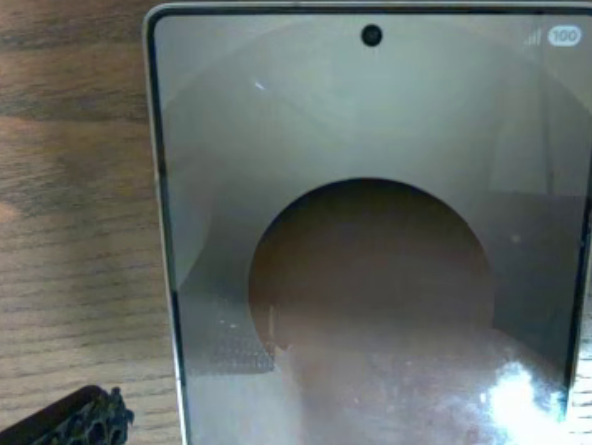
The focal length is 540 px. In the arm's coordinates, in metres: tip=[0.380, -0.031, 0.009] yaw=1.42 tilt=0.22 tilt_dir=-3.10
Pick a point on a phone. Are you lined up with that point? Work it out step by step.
Phone: at (378, 130)
Going straight down, the gripper lands at: (364, 368)
Error right in the image ≈ 0.002 m
Error up in the image ≈ 0.050 m
Image right, in the arm's axes = (cos(yaw), sin(yaw)) = (cos(1.42), sin(1.42)) = (0.150, 0.989)
Image up, in the arm's axes = (-sin(yaw), cos(yaw)) = (-0.989, 0.150)
Move = error right × image right + error up × image up = 0.002 × (0.150, 0.989) + 0.050 × (-0.989, 0.150) = (-0.049, 0.009) m
Target = tip + move = (0.380, -0.031) + (-0.049, 0.009) = (0.331, -0.022) m
Length of the move = √((-0.049)² + 0.009²) = 0.050 m
Lined up (within 0.02 m)? 0.050 ≥ 0.02, so no
